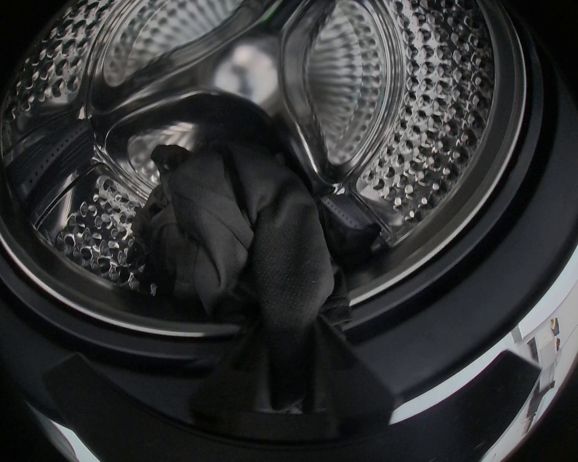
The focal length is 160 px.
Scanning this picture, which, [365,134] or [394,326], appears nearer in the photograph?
[394,326]

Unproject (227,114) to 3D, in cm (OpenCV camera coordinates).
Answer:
(-7.7, -14.9, 16.3)

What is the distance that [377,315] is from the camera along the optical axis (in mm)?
82

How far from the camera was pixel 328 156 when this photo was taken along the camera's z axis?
0.870 feet

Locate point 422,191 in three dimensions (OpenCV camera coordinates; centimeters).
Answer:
(19.8, -5.8, 18.3)

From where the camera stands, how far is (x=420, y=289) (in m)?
0.077

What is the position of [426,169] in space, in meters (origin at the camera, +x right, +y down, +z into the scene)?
(0.206, -0.092, 0.176)

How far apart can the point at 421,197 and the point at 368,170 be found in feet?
0.377

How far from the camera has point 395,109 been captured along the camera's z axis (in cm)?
19.9

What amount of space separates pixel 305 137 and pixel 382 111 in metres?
0.172

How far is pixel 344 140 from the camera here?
256mm

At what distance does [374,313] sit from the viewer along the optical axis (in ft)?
0.275

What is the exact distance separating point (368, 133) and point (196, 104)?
0.293 metres

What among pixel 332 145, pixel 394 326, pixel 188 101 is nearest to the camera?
pixel 394 326

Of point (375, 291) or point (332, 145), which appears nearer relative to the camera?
point (375, 291)

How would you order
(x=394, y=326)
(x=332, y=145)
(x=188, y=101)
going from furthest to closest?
(x=332, y=145)
(x=188, y=101)
(x=394, y=326)

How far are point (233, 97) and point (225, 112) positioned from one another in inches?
0.94

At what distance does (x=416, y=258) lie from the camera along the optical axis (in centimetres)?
8.7

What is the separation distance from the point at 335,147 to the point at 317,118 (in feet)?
0.236

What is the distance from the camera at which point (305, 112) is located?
186 mm

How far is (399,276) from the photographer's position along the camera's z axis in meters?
0.089

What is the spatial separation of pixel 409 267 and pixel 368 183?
22.1 cm
